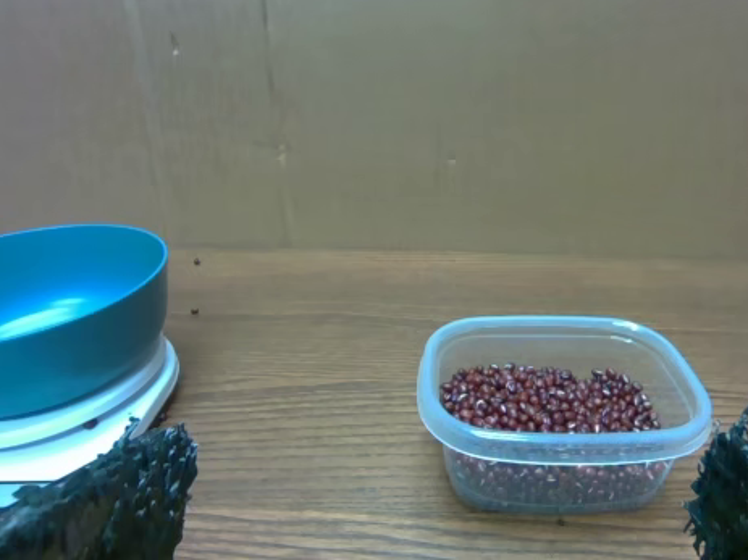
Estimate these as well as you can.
Prompt: how far is the white scale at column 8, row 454 off the gripper centerline, left or right?
Response: 25.4 centimetres left.

Prompt: How far ahead, along the approach direction, is the blue bowl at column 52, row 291 from the gripper fingers?
Response: ~27.8 centimetres.

Prompt: What's the left-right separation from the fingertips to the blue bowl?
Response: 30.6 centimetres left.

Prompt: i need the depth for the white scale
Response: ~29.7 centimetres.

